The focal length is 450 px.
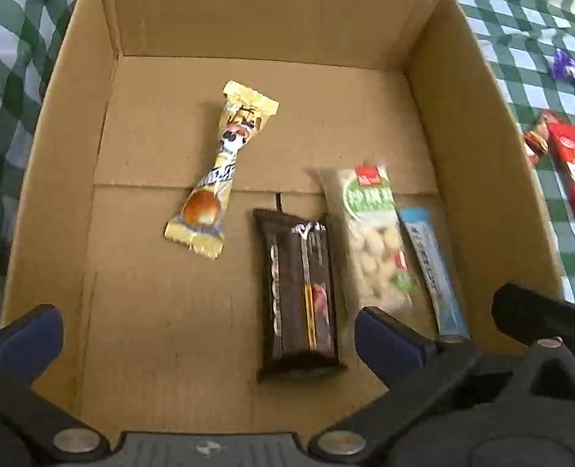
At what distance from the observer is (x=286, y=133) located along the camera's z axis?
0.34m

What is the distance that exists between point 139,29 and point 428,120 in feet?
0.81

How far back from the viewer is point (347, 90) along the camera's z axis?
14.48 inches

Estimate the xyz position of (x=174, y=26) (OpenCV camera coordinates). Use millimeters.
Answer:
(-86, -165, 322)

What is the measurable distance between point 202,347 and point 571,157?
15.85 inches

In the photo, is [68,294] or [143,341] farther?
[143,341]

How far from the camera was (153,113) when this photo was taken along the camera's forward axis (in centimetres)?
32.6

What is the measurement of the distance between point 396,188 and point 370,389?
149 mm

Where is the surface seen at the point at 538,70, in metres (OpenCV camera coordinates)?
(0.315, -0.187, 0.462)

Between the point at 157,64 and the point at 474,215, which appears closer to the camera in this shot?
the point at 474,215

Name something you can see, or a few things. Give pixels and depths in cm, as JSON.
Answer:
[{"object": "dark biscuit bar", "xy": [299, 292], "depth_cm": 27.5}, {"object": "cardboard box", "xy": [55, 135], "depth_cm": 21.7}]

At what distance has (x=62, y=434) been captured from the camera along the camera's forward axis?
58 millimetres

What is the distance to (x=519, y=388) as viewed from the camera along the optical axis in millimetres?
76

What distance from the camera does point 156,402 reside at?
0.25 meters

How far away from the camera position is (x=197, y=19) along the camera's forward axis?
31.9 centimetres

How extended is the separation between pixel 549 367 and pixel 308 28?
12.62 inches

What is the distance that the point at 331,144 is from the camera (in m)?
0.34

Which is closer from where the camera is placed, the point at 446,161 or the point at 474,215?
the point at 474,215
